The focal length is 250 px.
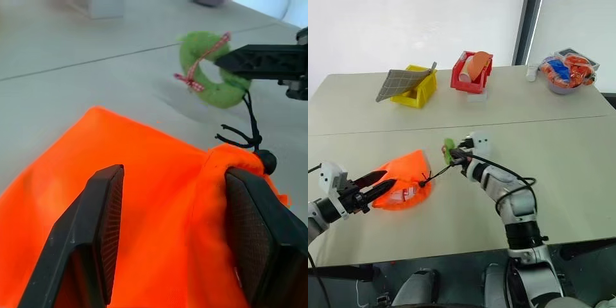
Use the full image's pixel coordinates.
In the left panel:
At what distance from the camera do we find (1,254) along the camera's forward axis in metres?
0.124

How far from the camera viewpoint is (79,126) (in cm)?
19.2

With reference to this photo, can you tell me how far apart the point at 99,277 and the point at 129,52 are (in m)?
0.338

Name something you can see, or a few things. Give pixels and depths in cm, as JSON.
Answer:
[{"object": "lime-green tag", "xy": [210, 92], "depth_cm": 23.2}]

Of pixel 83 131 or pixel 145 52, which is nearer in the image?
pixel 83 131

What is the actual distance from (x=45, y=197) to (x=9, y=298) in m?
0.052

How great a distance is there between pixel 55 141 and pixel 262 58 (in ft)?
0.603

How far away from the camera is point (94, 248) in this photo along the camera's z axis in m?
0.060

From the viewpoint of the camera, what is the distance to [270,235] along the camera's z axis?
0.062 meters

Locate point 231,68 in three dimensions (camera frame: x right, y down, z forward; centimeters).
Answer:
(6.7, -7.3, 22.1)

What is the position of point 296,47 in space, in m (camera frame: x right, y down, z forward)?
(0.116, -0.086, 0.208)

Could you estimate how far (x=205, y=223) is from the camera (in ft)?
0.278

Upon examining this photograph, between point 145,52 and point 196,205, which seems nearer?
point 196,205

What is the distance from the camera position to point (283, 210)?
0.068 m

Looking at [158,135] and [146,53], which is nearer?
[158,135]

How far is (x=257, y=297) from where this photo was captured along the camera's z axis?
65mm

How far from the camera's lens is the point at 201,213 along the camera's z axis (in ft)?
0.285

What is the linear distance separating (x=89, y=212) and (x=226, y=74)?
19.7 centimetres
